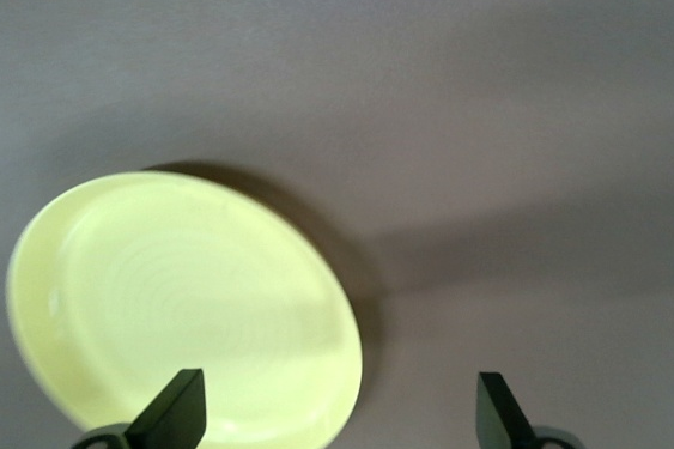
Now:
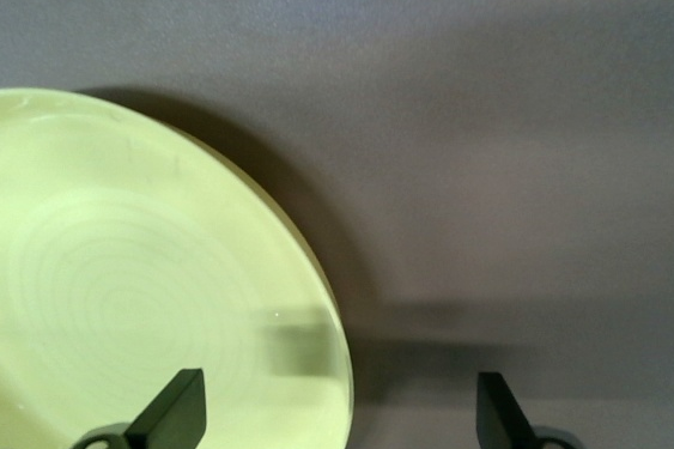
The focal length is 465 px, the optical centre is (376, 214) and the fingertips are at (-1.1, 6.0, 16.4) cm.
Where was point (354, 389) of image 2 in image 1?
[362, 351]
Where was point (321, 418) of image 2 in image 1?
[338, 375]
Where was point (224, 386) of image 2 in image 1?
[267, 361]
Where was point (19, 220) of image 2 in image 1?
[110, 260]
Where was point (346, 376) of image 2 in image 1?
[356, 343]
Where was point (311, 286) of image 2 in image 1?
[326, 283]
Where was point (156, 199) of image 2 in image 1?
[210, 234]
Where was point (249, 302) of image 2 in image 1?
[282, 298]
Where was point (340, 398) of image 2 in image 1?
[353, 360]
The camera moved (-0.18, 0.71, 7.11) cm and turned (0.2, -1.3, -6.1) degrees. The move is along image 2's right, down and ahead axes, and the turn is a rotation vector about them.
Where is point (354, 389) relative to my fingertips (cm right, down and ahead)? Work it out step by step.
Match in image 1: (362, 351)
Lens distortion: small
Corrected for the turn = (362, 351) rotated by (-0.2, 1.3, 6.1) degrees = (358, 351)
Shift in y = 351 − 389 = -38 px
Pixels from centre = 351 − 214 = 137 px
Depth = (focal length × move down − pixels from centre × move ahead) / shift = (465 × 0.71 − 137 × 7.11) / (-38) = (330.15 − 974.07) / (-38) = -643.92 / (-38) = 16.9 cm
Right of the camera = (x − centre x) × depth / focal length = (354 − 376) × 16.9 / 465 = -0.8 cm
Down from the camera = (y − centre y) × depth / focal length = (389 − 214) × 16.9 / 465 = 6.4 cm
Offset = (right, down, depth) − fingertips = (-0.8, 6.4, 16.9) − (-1.1, 6.0, 16.4) = (0.3, 0.4, 0.5) cm
Is that point where the fingertips would close? yes
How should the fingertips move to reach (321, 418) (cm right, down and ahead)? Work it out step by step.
Match in image 1: (338, 375)
Lens distortion: small
Corrected for the turn = (338, 375) rotated by (-0.2, 1.3, 6.1) degrees = (332, 372)
Shift in y = 372 − 418 = -46 px
Pixels from centre = 372 − 214 = 158 px
Depth = (focal length × move down − pixels from centre × move ahead) / shift = (465 × 0.71 − 158 × 7.11) / (-46) = (330.15 − 1123.38) / (-46) = -793.23 / (-46) = 17.2 cm
Right of the camera = (x − centre x) × depth / focal length = (321 − 376) × 17.2 / 465 = -2.0 cm
Down from the camera = (y − centre y) × depth / focal length = (418 − 214) × 17.2 / 465 = 7.5 cm
Offset = (right, down, depth) − fingertips = (-2.0, 7.5, 17.2) − (-1.1, 6.0, 16.4) = (-0.9, 1.5, 0.8) cm
Is that point where the fingertips would close? maybe
